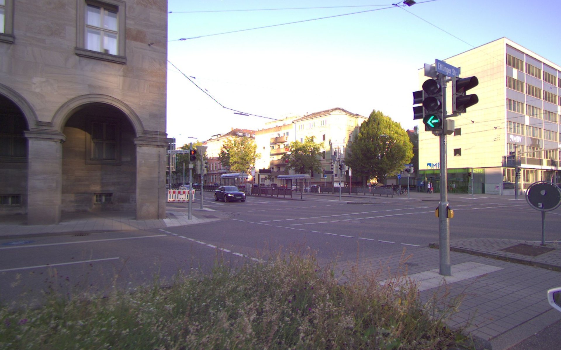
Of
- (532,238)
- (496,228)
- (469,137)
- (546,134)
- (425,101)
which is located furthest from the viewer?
(546,134)

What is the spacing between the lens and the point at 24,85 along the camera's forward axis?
35.0 ft

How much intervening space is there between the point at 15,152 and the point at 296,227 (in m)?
13.5

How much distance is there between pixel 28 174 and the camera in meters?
10.7

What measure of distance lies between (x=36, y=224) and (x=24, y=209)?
4.14m

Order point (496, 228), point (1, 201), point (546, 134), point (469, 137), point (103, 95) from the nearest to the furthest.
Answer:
point (496, 228), point (103, 95), point (1, 201), point (469, 137), point (546, 134)

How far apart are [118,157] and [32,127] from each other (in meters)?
4.52

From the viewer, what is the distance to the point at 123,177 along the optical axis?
15.3 metres

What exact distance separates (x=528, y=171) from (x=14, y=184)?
65.2m

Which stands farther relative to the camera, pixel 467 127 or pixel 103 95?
pixel 467 127

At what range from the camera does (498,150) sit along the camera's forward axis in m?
43.3

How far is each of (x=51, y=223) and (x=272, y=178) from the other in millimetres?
65222

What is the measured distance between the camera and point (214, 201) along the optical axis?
80.7ft

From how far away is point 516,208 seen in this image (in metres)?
16.7

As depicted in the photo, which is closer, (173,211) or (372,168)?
(173,211)

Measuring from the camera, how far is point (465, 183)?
47.0 m

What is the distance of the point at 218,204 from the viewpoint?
22395 millimetres

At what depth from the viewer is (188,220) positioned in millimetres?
12530

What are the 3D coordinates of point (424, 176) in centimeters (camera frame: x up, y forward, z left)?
(9, 4886, -2400)

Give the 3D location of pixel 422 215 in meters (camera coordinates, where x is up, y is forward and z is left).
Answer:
(-1.73, 13.31, -6.47)

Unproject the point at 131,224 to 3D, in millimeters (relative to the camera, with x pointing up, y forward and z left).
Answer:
(-1773, 11227, 5910)

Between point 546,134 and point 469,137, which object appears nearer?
point 469,137

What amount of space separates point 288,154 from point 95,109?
159 feet
